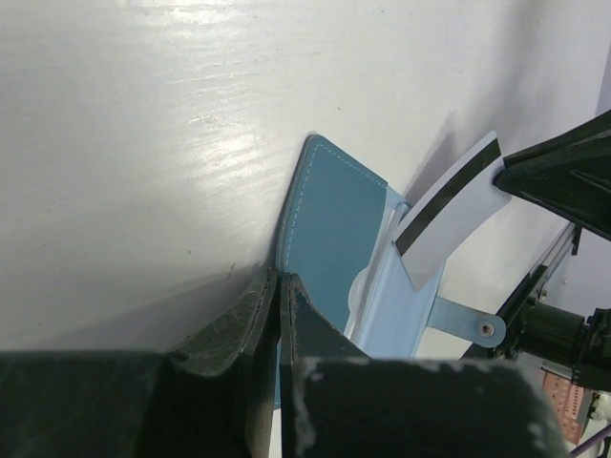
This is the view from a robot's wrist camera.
Relative to the camera, the point at (111, 67) sits at a depth of 4 inches.
Comparing how far the point at (515, 156) and the point at (304, 215) are from the camera, the nearer is the point at (304, 215).
Looking through the camera, the point at (122, 140) is about 4 inches away.
Depth-wise, of the point at (552, 265) and the point at (47, 359), the nearer is the point at (47, 359).
The distance between the camera and the point at (133, 207) comes out to 4 inches.
